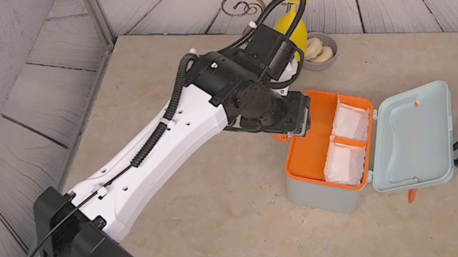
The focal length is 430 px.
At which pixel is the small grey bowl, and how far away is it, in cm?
(327, 41), 114.1 cm
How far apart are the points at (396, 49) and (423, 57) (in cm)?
7.6
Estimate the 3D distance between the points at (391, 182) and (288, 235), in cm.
24.3
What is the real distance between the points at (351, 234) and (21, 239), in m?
0.67
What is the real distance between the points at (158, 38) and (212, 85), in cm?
78.2
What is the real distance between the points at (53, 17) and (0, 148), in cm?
32.7
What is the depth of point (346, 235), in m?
0.88
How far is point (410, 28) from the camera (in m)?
1.26
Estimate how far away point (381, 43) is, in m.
1.23
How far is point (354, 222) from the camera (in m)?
0.89
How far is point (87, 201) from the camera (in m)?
0.43
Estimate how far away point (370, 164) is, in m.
0.84
